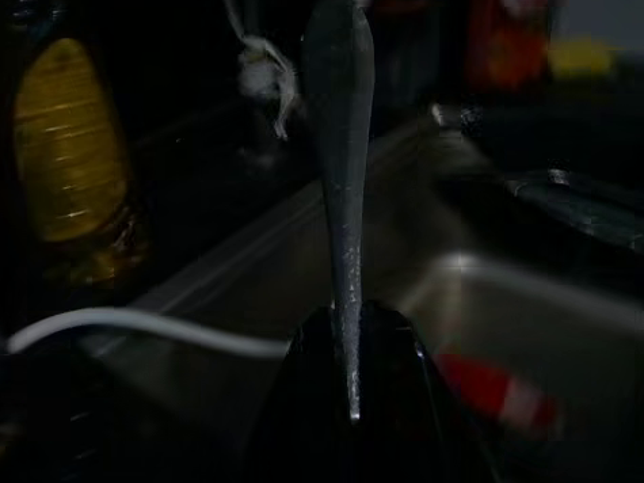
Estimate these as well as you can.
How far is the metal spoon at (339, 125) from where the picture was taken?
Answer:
That's 3.8in.
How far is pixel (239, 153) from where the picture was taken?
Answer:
That's 20.3in.
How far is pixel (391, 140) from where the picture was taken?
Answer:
That's 24.1in.
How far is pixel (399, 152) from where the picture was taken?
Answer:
That's 23.8in.
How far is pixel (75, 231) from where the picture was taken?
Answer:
That's 14.3in.
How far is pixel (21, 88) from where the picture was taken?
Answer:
That's 12.3in.
